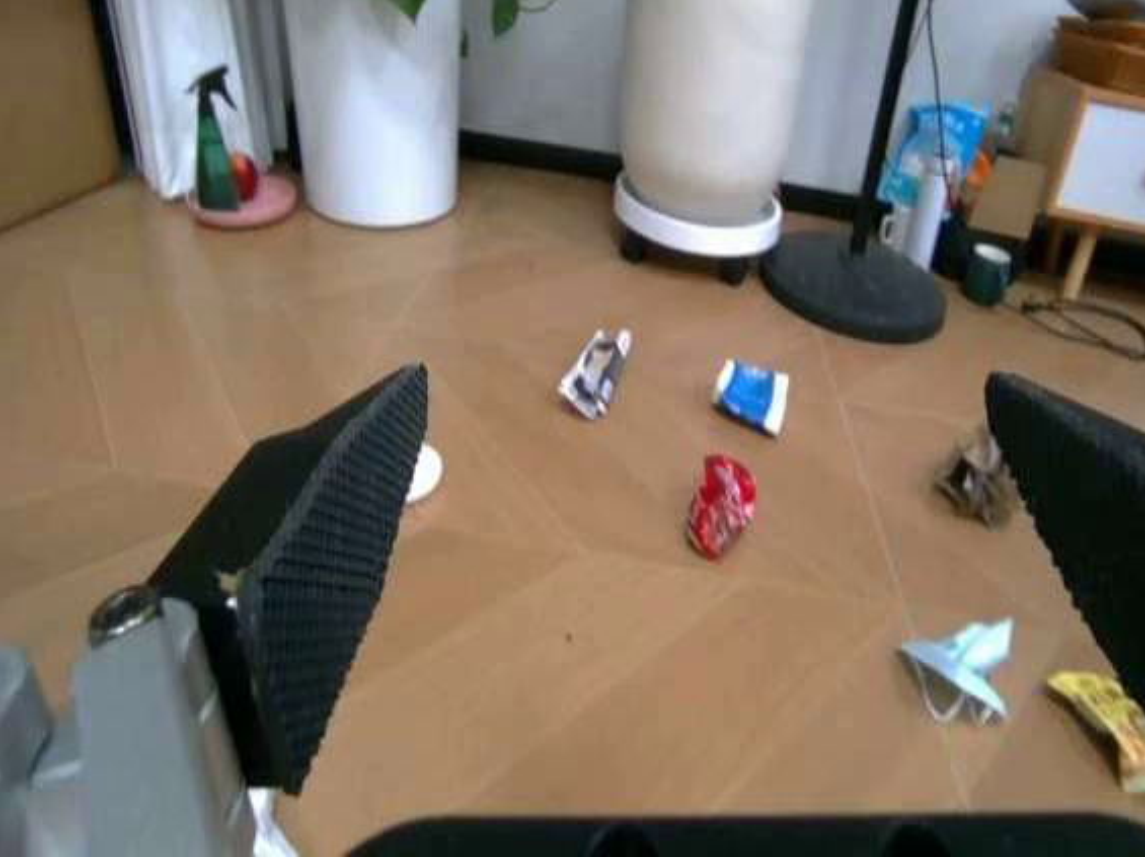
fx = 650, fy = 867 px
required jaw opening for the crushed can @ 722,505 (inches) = 3
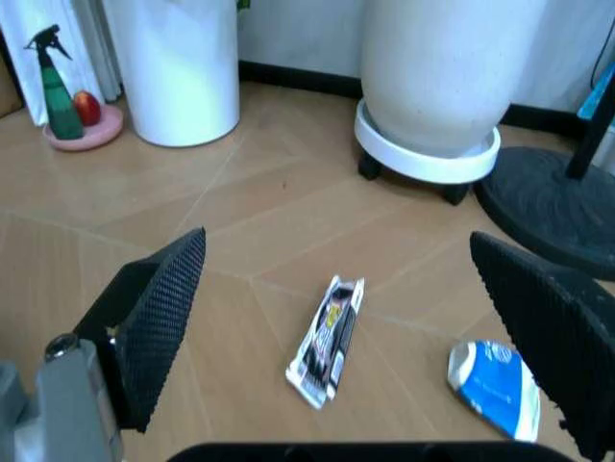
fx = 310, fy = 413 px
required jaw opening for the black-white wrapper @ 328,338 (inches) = 3
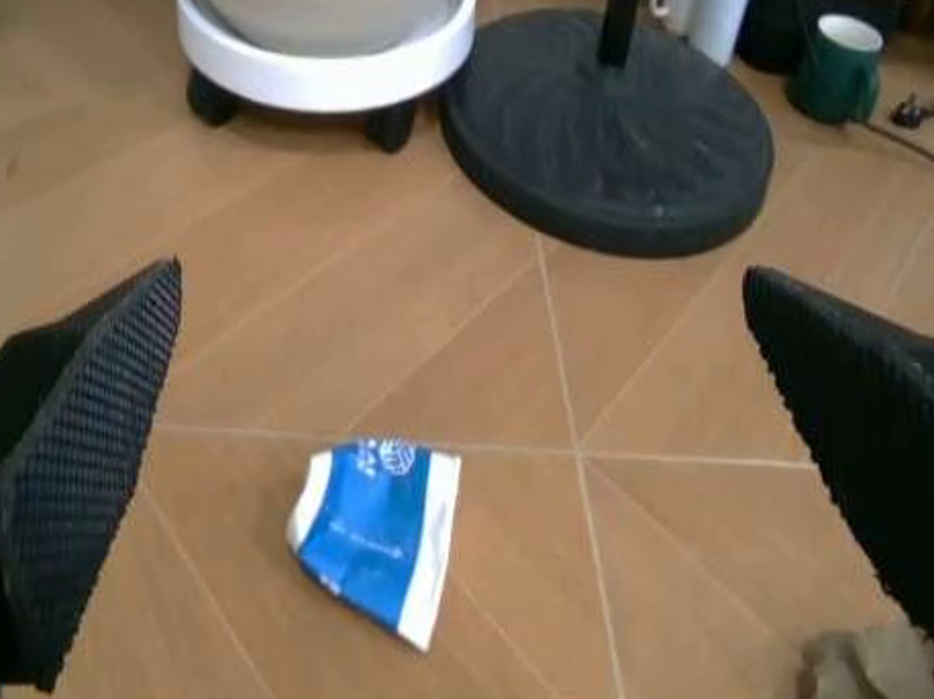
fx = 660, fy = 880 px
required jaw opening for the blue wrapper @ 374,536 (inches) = 4
